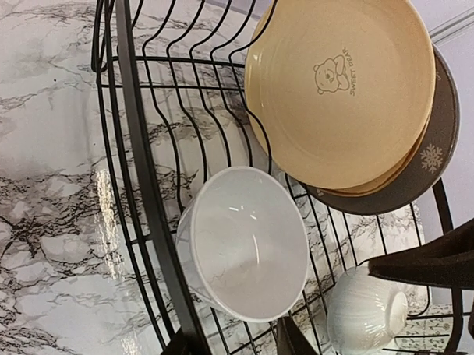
The up/down move of the end effector in its own frame that lines it up with the pale yellow plate at pixel (x=341, y=73) is 9.9 cm up.
The up/down move of the end effector in its own frame that lines it up with the dark grey plate at pixel (x=424, y=170) is 2.5 cm up.
The lateral correction needed for the pale yellow plate at pixel (x=341, y=73) is to the right.
The along-axis distance from the fingertips to the dark grey plate at pixel (x=424, y=170) works out to 12.4 cm.
The axial distance from the jaws to the white bowl at pixel (x=369, y=305) is 10.8 cm.
Counting only the direction the gripper points, the pale yellow plate at pixel (x=341, y=73) is ahead of the jaw tips by 15.8 cm.
From the hand's current position, the white bowl at pixel (x=369, y=305) is to the right.
